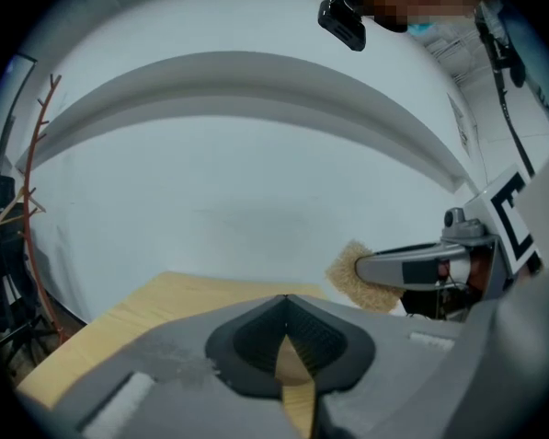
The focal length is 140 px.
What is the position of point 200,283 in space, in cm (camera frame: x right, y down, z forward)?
(-24.0, 20.5, 40.0)

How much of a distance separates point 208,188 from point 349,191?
0.499 metres

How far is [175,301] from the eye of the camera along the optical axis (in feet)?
0.944

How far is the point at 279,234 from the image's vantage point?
1.522 ft

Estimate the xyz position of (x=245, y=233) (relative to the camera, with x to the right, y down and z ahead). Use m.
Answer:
(-0.094, 0.045, 0.451)

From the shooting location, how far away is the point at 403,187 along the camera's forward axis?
0.505m

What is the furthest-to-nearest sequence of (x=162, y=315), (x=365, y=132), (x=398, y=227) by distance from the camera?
(x=398, y=227)
(x=365, y=132)
(x=162, y=315)

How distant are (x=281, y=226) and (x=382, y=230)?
443 millimetres

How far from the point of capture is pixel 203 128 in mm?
396

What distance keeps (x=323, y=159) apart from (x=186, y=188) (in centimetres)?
47.6

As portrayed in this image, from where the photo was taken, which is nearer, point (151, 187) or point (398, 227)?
point (151, 187)

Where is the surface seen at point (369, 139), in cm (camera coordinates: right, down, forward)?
(39.1, -33.8, 46.4)

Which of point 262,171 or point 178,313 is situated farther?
point 262,171

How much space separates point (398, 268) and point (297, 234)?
38.3 cm

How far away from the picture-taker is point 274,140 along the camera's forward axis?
42.9cm

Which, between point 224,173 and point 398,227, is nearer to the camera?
point 224,173

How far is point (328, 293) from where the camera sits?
499 mm

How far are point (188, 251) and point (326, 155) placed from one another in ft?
1.942

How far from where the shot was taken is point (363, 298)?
0.125m

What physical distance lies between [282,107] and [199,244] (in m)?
0.559

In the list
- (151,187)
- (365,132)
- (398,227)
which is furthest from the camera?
(398,227)

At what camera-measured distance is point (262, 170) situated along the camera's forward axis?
437 millimetres

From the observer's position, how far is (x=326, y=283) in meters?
0.495
